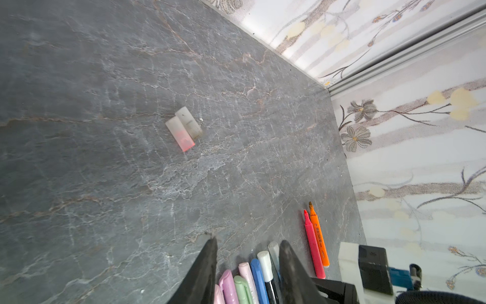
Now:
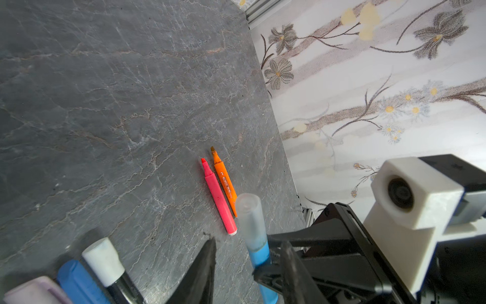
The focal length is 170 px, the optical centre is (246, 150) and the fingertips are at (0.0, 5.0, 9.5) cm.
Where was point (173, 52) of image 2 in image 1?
[291, 133]
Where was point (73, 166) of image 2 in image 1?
[255, 204]
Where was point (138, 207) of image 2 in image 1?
[274, 236]
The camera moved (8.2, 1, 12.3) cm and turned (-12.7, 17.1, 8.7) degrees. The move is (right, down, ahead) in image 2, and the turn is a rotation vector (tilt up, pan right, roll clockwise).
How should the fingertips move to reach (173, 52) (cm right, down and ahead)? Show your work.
Same point in image 1: (291, 133)
Lens distortion: small
Without the rotation = (291, 133) rotated by (12.7, -17.1, -8.7) degrees = (234, 91)
Disparity in x = 234 − 173 = 61 px
Pixels from centre = 234 − 246 = -12 px
Depth = (focal length × move right − pixels from centre × move ahead) ÷ disparity = (170 × 8.2 − (-12) × 12.3) ÷ 61 = (1394 − (-147.6)) ÷ 61 = 1541.6 ÷ 61 = 25.3 cm
Right of the camera ≈ -11.0 cm
Down from the camera ≈ -13.8 cm
From the fingertips = (right, down, depth) − fingertips = (-11.0, -13.8, 25.3) − (0.0, 5.0, 9.5) = (-11.0, -18.8, 15.8) cm
Would the fingertips close on that exact spot? no
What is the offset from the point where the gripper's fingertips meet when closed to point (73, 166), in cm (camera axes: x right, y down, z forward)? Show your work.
Same point in image 1: (255, 204)
Lens distortion: small
Without the rotation = (255, 204) rotated by (12.7, -17.1, -8.7) degrees = (209, 167)
Disparity in x = 209 − 73 = 136 px
Pixels from centre = 209 − 246 = -37 px
Depth = (focal length × move right − pixels from centre × move ahead) ÷ disparity = (170 × 8.2 − (-37) × 12.3) ÷ 136 = (1394 − (-455.1)) ÷ 136 = 1849.1 ÷ 136 = 13.6 cm
Right of the camera ≈ -14.0 cm
Down from the camera ≈ 1.2 cm
From the fingertips = (right, down, depth) − fingertips = (-14.0, 1.2, 13.6) − (0.0, 5.0, 9.5) = (-14.0, -3.8, 4.1) cm
Would the fingertips close on that exact spot? no
